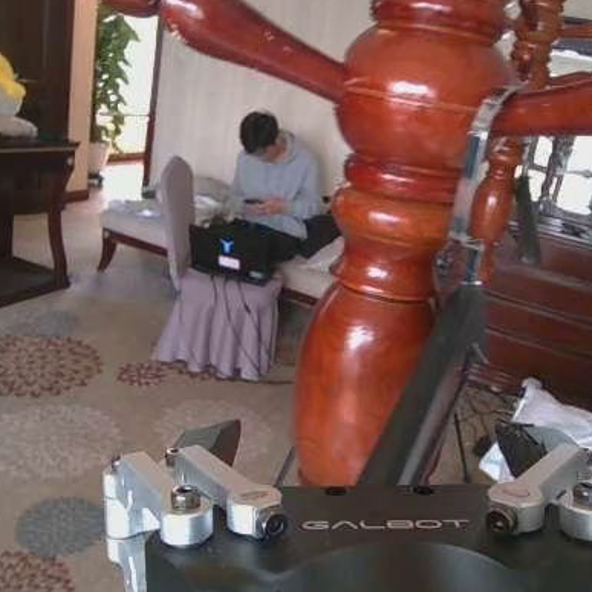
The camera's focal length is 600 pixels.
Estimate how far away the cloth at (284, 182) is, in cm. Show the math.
Physical size ~ 45.1 cm
Endpoints: (238, 165), (320, 195)
Size in pixels = sqrt((320 - 238)**2 + (195 - 165)**2) = 87 px
Distance from the camera = focal length * physical size / size in pixels = 600 * 45.1 / 87 = 311.0 cm
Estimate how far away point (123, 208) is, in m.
3.498
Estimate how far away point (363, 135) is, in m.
0.295
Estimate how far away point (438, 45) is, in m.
0.277
